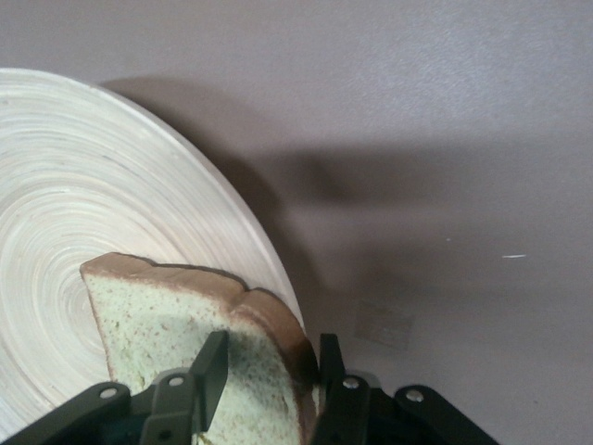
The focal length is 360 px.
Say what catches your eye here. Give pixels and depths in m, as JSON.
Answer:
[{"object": "bread", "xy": [167, 315], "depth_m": 0.176}, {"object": "plate", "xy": [94, 185], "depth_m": 0.208}]

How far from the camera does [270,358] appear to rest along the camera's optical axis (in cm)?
14.9

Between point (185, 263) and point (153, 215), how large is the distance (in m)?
0.032

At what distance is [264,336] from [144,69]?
6.16 inches

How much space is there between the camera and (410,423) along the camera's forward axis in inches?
3.94

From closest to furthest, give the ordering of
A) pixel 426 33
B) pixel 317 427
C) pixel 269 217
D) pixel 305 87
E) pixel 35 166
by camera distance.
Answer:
1. pixel 317 427
2. pixel 426 33
3. pixel 305 87
4. pixel 269 217
5. pixel 35 166

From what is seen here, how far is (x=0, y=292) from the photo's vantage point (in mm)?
266

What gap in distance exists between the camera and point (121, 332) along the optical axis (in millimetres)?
197

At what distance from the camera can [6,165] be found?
219 millimetres

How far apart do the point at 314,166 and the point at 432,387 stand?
0.441 feet

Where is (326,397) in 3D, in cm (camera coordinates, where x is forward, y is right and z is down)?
(12.3, 1.0, 6.0)

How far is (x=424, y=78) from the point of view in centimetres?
15.7

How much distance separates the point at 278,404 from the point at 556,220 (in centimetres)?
14.6

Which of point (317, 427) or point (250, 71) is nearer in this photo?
point (317, 427)

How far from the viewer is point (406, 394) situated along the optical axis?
0.108 meters

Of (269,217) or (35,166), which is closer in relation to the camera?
(269,217)

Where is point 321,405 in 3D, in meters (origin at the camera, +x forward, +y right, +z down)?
(0.140, 0.009, 0.071)

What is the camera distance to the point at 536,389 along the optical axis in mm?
177
